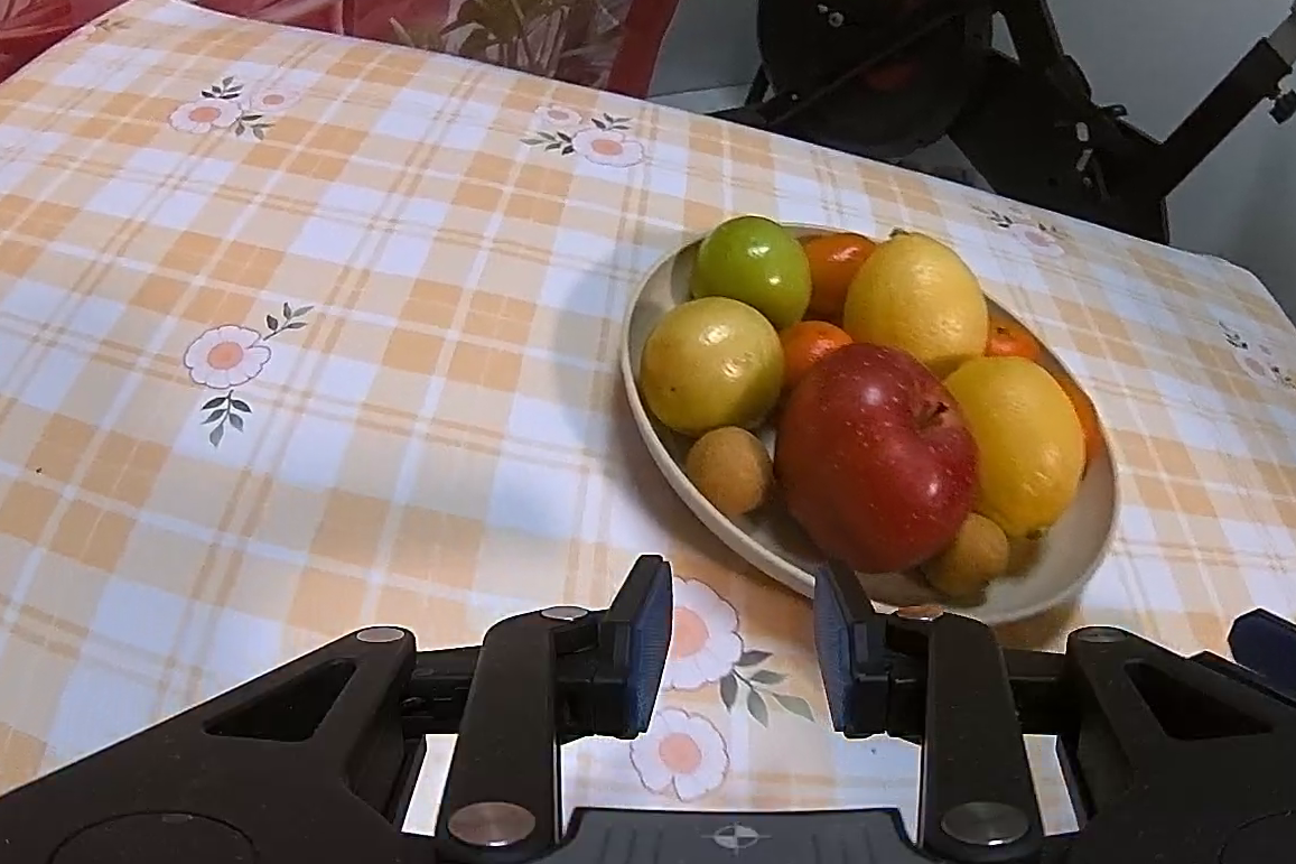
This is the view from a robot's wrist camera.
(1) If the screen darkens row by row starting at the bottom, which of the red apple at (x=876, y=457) or the green apple at (x=752, y=260) goes dark first?
Solution: the red apple
(2) If a horizontal line swept down the image from its top edge, which would it touch first, the red apple at (x=876, y=457) or the green apple at (x=752, y=260)?
Solution: the green apple
